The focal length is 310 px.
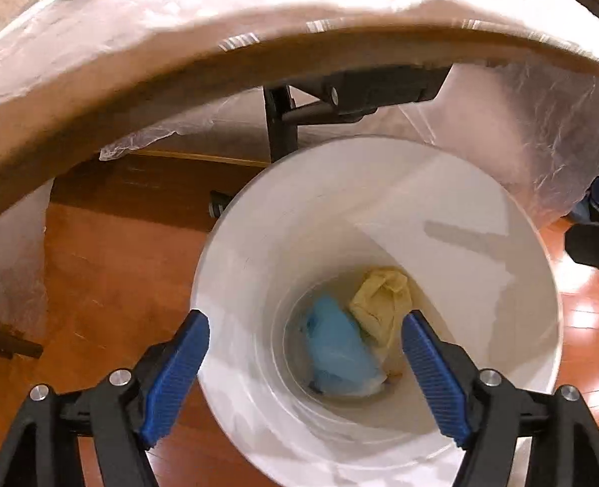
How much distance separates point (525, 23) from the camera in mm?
69

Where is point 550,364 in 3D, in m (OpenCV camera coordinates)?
(0.191, 0.094, 0.164)

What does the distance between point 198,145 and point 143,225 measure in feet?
1.515

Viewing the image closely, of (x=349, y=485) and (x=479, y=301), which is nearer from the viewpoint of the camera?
(x=349, y=485)

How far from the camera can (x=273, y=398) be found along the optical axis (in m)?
0.237

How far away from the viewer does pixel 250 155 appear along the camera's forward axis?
2.512ft

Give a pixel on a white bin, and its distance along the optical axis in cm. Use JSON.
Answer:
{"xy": [266, 233], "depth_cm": 24.9}

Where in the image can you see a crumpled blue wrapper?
[338,349]

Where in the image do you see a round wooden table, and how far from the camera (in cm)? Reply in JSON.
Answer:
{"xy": [55, 153], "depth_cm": 5.1}

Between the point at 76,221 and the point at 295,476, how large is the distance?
4.226 feet

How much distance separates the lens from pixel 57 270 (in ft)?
3.083

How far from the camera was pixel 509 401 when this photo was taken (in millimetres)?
59

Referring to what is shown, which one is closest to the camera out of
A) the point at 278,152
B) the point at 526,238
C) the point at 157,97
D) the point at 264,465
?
the point at 157,97

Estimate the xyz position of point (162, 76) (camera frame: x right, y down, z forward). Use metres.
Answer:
(-0.027, -0.033, 0.050)

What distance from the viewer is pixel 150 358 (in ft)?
0.283

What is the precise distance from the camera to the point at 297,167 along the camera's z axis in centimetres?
23.2

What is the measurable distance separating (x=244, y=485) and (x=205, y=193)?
95.2 centimetres

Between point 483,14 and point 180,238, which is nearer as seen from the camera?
point 483,14

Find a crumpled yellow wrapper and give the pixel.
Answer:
(379,301)

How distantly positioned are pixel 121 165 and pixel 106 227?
0.292m

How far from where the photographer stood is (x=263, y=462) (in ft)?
0.476
